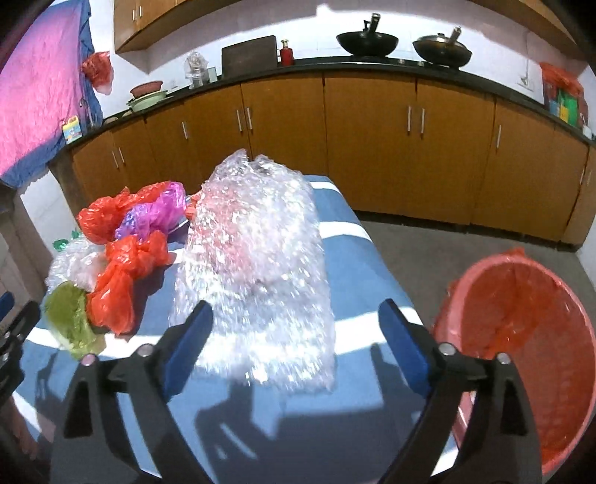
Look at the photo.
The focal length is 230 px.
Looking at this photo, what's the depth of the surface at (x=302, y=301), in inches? I'd estimate 5.5 in.
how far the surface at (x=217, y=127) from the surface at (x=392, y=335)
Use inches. Just about 47.5 in.
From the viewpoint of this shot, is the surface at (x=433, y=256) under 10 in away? no
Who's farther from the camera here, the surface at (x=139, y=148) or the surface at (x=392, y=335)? The surface at (x=139, y=148) is further away.
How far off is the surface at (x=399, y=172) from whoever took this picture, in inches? Around 35.8 in.
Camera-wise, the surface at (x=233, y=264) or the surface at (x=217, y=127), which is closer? The surface at (x=233, y=264), by the look of it.
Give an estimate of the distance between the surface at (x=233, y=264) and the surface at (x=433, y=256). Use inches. About 39.0 in.
